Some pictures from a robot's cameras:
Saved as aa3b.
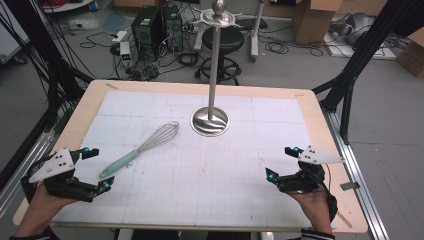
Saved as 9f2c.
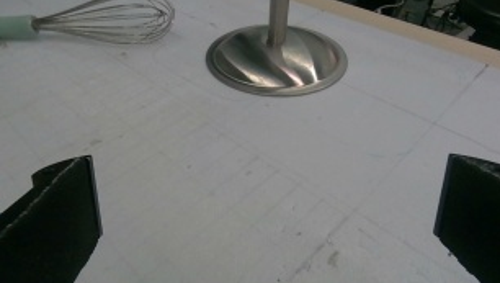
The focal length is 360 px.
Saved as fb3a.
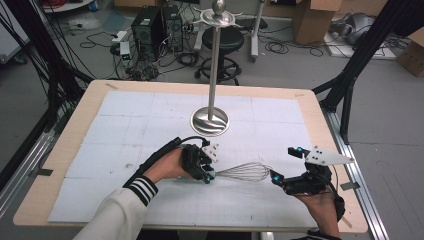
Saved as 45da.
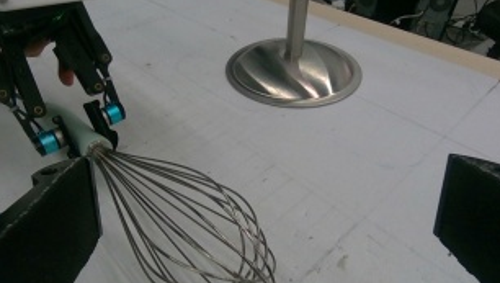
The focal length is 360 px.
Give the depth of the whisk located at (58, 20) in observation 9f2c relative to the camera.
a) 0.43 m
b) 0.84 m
a
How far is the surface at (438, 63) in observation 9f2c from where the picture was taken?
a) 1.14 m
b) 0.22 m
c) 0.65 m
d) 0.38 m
d
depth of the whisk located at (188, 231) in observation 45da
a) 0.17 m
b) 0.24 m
b
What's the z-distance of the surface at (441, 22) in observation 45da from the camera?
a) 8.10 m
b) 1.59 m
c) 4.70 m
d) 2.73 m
b
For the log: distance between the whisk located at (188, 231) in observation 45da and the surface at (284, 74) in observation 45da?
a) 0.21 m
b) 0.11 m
a
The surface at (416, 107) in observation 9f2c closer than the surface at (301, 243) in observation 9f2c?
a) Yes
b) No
b
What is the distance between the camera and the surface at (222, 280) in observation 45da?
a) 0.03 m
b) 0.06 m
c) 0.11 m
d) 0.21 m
d
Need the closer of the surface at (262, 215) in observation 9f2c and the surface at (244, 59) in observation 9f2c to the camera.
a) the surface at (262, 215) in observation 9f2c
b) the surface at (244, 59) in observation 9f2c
a
